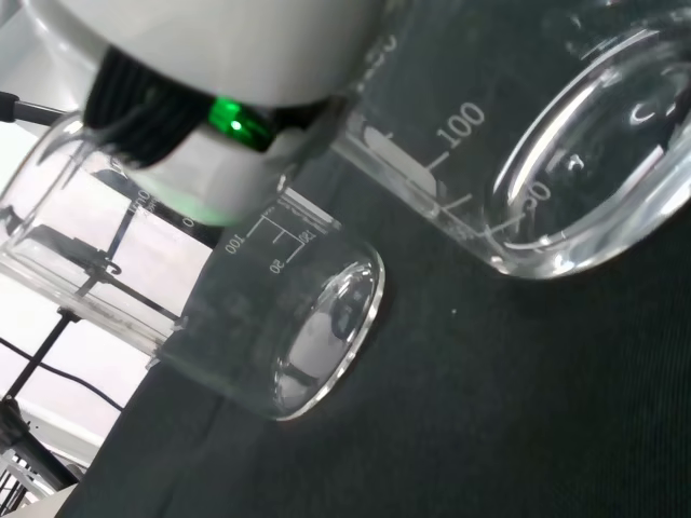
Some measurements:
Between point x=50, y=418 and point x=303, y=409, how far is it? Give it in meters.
2.090m
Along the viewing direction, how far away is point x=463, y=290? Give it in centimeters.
15.3cm
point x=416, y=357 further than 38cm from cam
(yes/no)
No
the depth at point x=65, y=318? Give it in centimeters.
67.3cm
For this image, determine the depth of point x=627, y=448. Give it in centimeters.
9.0cm
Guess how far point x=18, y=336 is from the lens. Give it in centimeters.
181.2cm
